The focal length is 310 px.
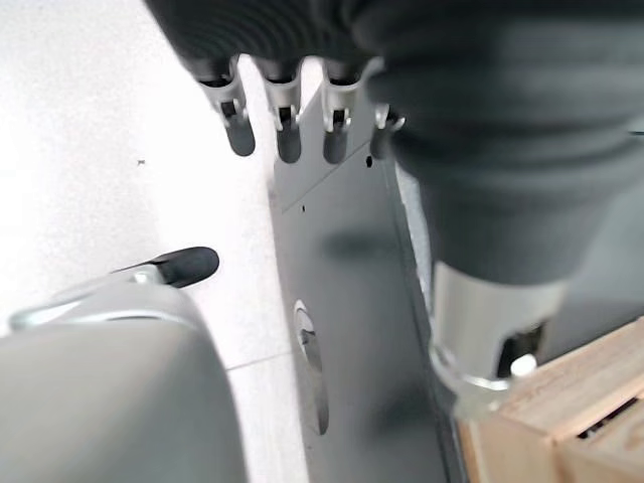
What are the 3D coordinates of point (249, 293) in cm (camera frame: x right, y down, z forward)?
(-15.9, 6.9, 62.8)

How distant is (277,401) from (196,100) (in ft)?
2.049

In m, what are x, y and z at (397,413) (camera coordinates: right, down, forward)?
(0.065, 0.145, 0.295)

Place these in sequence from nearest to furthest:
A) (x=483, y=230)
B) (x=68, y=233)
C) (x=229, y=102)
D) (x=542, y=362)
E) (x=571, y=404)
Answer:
(x=483, y=230)
(x=229, y=102)
(x=571, y=404)
(x=542, y=362)
(x=68, y=233)

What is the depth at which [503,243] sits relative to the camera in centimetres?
6.1

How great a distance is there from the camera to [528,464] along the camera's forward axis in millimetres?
184

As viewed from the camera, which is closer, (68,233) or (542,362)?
(542,362)

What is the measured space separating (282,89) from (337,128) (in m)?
0.036

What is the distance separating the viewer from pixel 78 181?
54.3 centimetres

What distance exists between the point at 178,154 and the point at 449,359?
655mm

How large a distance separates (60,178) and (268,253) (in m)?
0.369

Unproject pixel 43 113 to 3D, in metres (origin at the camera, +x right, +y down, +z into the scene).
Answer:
(-0.485, -0.248, 0.534)

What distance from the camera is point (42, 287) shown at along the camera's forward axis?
1.658ft

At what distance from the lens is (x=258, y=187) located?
664 mm

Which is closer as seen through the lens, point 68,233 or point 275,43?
point 275,43

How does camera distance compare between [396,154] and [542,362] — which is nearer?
[396,154]

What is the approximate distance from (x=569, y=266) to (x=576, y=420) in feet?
0.583

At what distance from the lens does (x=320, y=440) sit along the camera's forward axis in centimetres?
53.3

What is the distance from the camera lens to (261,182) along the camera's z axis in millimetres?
667

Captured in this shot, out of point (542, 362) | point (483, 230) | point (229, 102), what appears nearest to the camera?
point (483, 230)

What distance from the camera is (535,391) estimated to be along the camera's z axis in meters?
0.233

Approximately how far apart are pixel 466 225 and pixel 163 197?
63.5 cm

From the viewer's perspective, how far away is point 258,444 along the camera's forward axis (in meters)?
0.594
